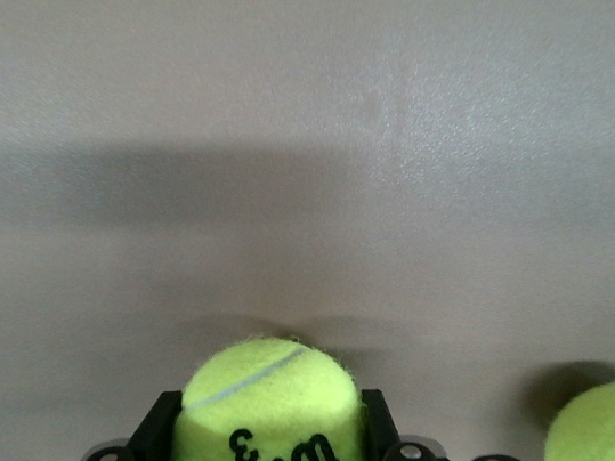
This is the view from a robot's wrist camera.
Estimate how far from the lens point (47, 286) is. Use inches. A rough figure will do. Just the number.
7
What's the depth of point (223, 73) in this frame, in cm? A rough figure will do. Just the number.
16
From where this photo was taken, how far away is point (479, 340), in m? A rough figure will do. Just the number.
0.18
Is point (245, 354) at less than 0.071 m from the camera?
nope
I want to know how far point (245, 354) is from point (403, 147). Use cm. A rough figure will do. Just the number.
9
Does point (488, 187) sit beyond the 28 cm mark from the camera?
nope
